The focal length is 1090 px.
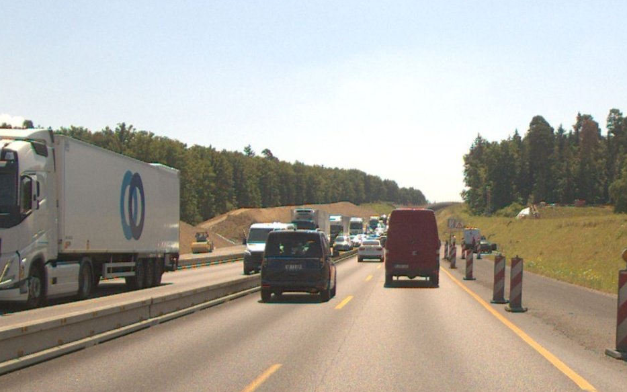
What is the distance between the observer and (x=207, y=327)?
2003 centimetres

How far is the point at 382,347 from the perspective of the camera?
52.8 feet

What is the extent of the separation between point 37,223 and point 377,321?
8583 millimetres

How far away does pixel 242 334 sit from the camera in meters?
18.7

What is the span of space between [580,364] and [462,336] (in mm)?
4312

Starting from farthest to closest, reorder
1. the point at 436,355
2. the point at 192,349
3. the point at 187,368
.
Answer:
1. the point at 192,349
2. the point at 436,355
3. the point at 187,368

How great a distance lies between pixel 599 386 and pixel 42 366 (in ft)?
22.5

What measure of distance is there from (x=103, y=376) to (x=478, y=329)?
8880 mm

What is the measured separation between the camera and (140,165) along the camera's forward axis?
1364 inches

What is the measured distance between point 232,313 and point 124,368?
33.6ft

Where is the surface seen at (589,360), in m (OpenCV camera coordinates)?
(3.73, 2.12, 14.34)

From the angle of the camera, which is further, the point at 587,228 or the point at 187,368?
the point at 587,228

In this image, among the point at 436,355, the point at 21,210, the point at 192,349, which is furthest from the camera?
the point at 21,210

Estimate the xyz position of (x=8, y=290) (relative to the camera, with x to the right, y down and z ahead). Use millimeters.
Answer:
(-6723, 1995, 24775)

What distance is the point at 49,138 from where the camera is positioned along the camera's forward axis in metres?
26.8

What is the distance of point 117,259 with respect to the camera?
106 feet

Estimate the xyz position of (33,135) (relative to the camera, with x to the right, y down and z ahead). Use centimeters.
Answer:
(-658, -134, 2653)

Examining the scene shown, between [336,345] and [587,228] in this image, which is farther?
[587,228]

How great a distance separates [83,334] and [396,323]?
695 cm

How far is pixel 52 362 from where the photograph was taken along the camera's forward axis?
14421mm

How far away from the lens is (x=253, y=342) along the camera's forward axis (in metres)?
17.0

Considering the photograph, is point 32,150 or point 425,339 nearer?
point 425,339

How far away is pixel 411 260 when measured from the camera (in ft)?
123
